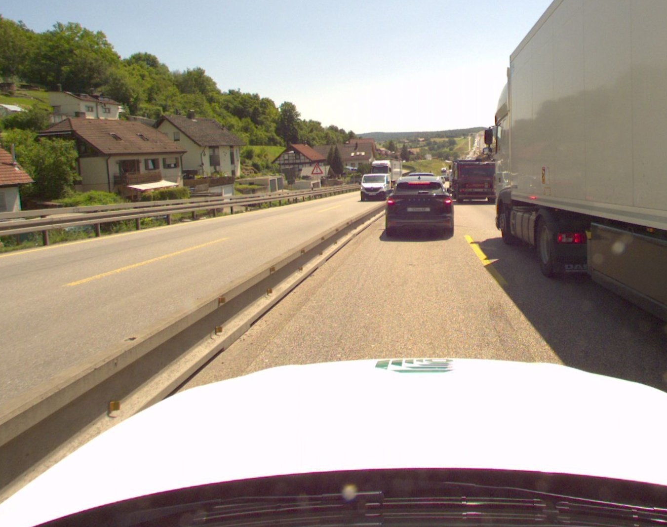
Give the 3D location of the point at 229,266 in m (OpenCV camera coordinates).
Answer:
(-1.78, 0.01, 9.16)

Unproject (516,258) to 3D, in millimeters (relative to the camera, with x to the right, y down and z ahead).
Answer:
(3477, -70, 8715)

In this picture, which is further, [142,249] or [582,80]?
[142,249]

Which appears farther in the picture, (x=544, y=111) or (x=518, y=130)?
(x=518, y=130)

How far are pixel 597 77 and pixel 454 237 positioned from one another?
25.2ft

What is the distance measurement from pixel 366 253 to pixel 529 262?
3.30m

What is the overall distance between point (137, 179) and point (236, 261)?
1820 inches

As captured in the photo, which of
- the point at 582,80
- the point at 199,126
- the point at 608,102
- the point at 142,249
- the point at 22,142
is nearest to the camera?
the point at 608,102

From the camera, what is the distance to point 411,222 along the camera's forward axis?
11.7 m

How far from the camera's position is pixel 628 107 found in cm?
383

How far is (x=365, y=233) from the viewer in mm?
13550

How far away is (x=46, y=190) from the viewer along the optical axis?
45.7 meters

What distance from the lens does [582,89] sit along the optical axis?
15.9ft

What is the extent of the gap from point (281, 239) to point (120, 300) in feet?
21.2

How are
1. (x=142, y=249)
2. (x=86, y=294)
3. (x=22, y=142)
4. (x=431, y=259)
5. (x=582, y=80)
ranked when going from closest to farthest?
(x=582, y=80), (x=86, y=294), (x=431, y=259), (x=142, y=249), (x=22, y=142)

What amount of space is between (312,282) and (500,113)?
20.4 ft

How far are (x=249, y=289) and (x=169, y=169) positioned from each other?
2247 inches

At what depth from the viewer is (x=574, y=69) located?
5.13m

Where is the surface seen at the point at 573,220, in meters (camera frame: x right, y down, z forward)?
(3.35, -0.55, 6.24)

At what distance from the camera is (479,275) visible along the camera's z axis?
7341 mm

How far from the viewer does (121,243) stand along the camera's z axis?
524 inches

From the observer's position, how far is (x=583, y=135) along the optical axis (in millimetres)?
4986
